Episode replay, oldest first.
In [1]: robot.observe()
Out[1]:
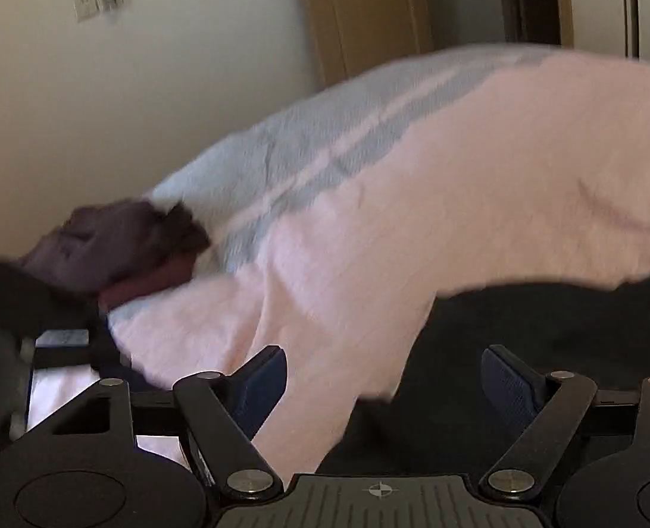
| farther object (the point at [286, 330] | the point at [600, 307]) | point at [286, 330] |
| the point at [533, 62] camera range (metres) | 0.803 |
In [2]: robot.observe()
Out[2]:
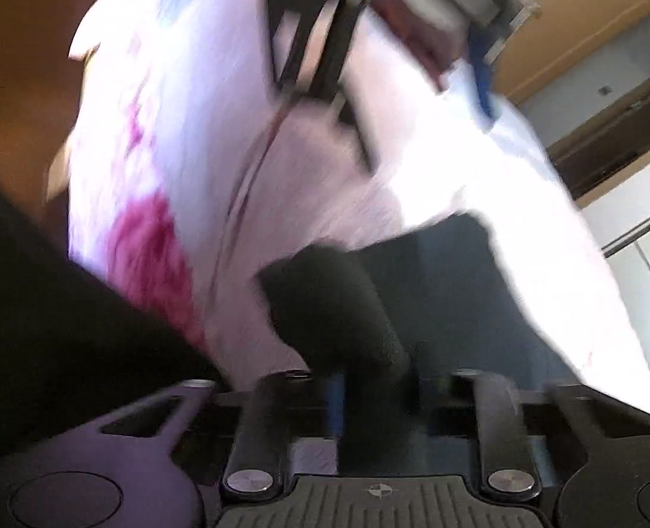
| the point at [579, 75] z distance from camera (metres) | 2.589 |
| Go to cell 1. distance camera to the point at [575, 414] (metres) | 0.069 |
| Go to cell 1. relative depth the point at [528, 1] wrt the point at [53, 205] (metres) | 0.710 |
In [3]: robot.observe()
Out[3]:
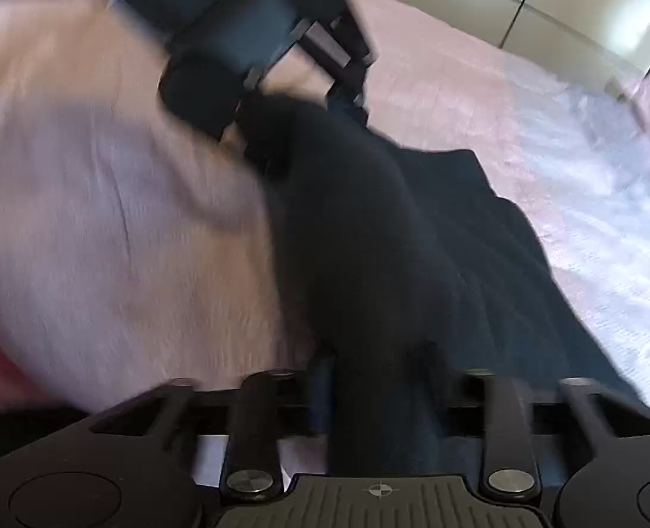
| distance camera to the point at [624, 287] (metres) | 0.379 |
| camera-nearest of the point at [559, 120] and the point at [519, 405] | point at [519, 405] |
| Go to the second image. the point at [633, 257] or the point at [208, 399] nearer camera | point at [208, 399] |
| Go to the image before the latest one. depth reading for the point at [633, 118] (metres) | 2.370 |
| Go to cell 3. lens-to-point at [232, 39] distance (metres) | 0.184 |
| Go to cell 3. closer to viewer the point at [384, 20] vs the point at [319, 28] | point at [319, 28] |
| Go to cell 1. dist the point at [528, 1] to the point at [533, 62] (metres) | 1.697 |
